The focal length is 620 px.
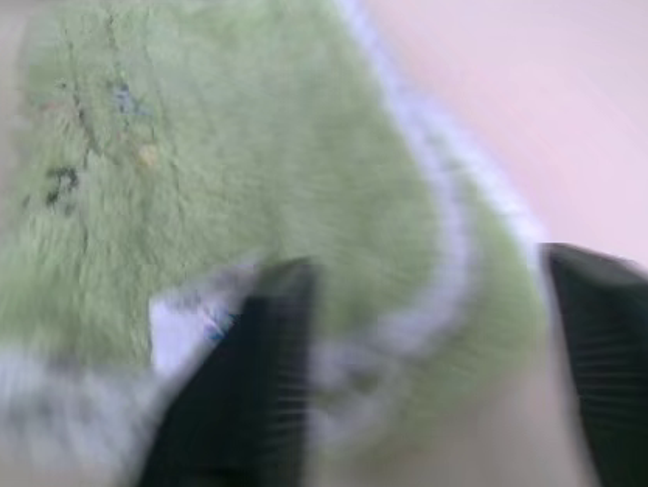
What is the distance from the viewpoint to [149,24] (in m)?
0.20

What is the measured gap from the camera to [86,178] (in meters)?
0.15

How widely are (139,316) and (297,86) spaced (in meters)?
0.09

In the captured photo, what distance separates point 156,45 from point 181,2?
0.03 metres

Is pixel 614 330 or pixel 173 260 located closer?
pixel 614 330

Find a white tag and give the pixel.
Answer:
(190, 321)

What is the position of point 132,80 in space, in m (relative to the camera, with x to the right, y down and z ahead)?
(-0.053, -0.046, 0.176)

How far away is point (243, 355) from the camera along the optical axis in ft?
0.24

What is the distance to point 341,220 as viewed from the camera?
0.14m

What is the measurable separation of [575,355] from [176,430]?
5.6cm

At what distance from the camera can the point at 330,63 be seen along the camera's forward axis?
186 mm

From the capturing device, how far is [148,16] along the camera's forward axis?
0.20 meters

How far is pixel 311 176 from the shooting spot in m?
0.15

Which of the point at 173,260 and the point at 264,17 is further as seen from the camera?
the point at 264,17

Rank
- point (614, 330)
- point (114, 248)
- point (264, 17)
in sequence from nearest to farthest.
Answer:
point (614, 330)
point (114, 248)
point (264, 17)

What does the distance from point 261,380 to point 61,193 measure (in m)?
0.09

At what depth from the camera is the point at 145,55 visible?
0.18 meters

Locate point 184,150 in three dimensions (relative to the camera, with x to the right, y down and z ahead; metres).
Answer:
(-0.036, -0.024, 0.160)
